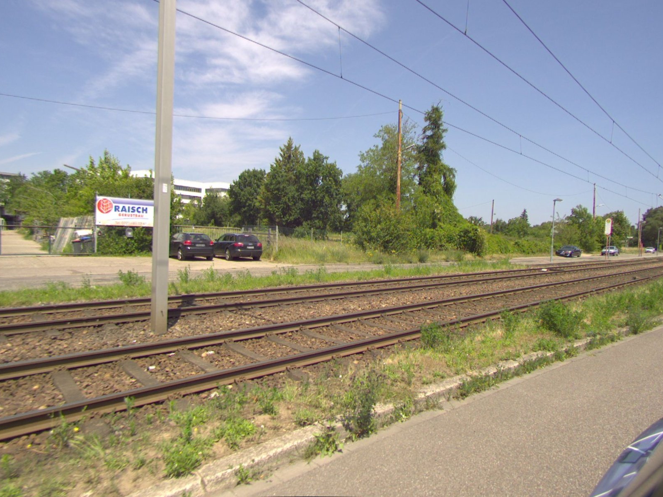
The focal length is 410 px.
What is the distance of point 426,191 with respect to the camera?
49.8 meters

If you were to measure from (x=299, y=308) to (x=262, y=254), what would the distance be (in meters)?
15.7

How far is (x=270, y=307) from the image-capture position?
28.6 ft

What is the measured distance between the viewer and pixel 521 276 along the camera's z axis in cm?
1814

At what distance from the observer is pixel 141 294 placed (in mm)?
9324

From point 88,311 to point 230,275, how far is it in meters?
6.85

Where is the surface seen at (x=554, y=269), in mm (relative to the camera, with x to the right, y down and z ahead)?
(12761, 1178, 24349)

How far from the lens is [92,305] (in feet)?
25.5

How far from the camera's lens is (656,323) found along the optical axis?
8016 millimetres

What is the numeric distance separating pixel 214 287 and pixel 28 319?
449 cm

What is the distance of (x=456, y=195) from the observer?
50344mm

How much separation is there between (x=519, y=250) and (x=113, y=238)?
38507 mm

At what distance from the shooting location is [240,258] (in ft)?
77.5

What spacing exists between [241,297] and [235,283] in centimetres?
151

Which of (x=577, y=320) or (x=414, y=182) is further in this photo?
(x=414, y=182)

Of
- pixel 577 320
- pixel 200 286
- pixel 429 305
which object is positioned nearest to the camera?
pixel 577 320

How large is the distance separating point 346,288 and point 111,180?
24.3m

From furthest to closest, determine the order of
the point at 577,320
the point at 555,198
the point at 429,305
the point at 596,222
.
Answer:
1. the point at 596,222
2. the point at 555,198
3. the point at 429,305
4. the point at 577,320

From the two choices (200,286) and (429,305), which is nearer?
(429,305)

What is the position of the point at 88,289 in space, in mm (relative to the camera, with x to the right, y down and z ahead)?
(-5465, 898, 9003)

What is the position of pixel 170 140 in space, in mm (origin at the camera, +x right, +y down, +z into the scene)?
(-2466, -1602, 6177)

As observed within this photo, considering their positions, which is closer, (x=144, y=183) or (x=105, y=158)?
(x=144, y=183)

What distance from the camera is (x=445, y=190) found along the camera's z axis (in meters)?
49.7
